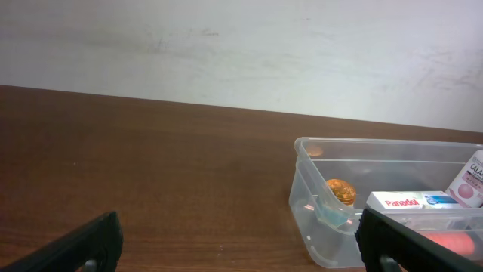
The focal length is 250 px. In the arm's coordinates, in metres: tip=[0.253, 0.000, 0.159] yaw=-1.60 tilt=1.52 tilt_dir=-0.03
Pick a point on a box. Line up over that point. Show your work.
Box: pixel (379, 165)
Spot straight below the gripper: below the picture
Offset right in the picture ≈ 0.225 m
Offset up in the picture ≈ 0.235 m
Picture right, in the arm's axes = (cos(yaw), sin(yaw)) = (cos(-1.60), sin(-1.60)) = (-0.029, -1.000)
Picture up, in the arm's axes = (-sin(yaw), cos(yaw)) = (1.000, -0.029)
Move = offset right × picture right + offset up × picture up = 0.225 × (-0.029, -1.000) + 0.235 × (1.000, -0.029) = (0.228, -0.232) m
Goal = tip + move = (0.253, 0.000) + (0.228, -0.232) = (0.481, -0.232) m
Length of the move = √(0.228² + (-0.232)²) = 0.325 m
Lined up already (within 0.02 m)? 0.325 ≥ 0.02, so no
